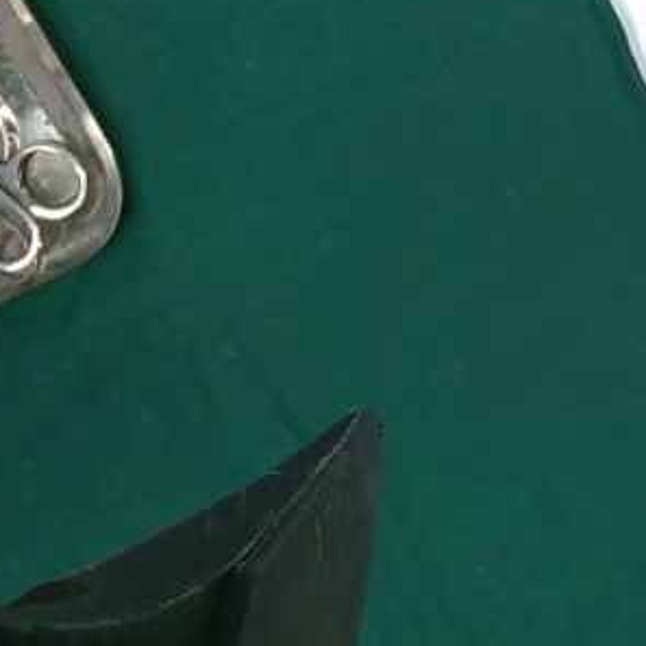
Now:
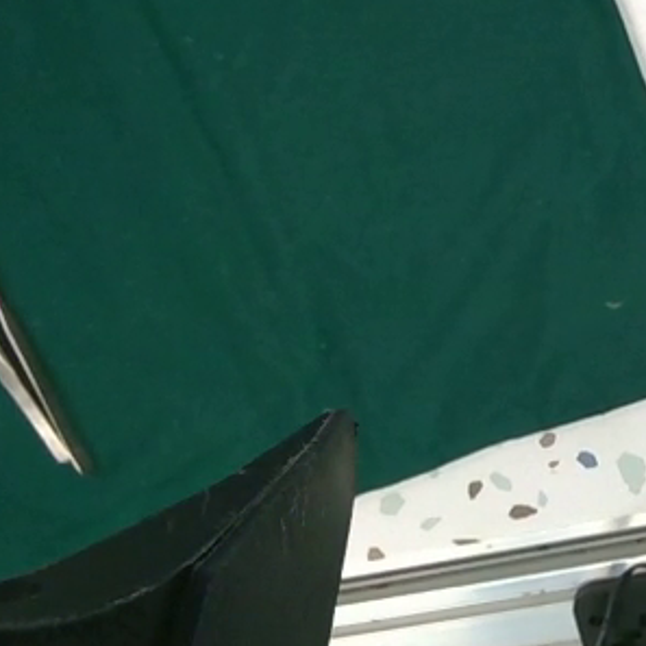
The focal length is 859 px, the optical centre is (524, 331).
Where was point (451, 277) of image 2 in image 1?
[612, 636]
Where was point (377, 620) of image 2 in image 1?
out of view
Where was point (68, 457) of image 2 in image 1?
out of view
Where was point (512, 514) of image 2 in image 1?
out of view
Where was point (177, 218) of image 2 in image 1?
hidden
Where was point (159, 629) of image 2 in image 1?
on the gripper
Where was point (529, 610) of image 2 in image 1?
out of view
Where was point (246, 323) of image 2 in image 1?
out of view
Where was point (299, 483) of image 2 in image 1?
on the gripper
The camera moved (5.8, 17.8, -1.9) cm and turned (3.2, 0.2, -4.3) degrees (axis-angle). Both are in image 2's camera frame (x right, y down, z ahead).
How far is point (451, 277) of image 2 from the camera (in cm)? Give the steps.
Match in image 1: (612, 636)
Lens distortion: small
Corrected for the turn = (612, 636) rotated by (-3.2, -0.2, 4.3) degrees = (585, 697)
Disparity in y = 697 - 277 = 420 px
Pixels from centre = 697 - 331 = 366 px
Depth = (focal length · move down - pixels from centre · move ahead) / disparity = (859 · 17.8 - 366 · (-1.9)) / 420 = (15290.2 - (-695.4)) / 420 = 15985.6 / 420 = 38.1 cm
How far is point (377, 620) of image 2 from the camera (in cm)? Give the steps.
Match in image 1: out of view, so can't triangulate
Depth by eye ≈ 43.6 cm
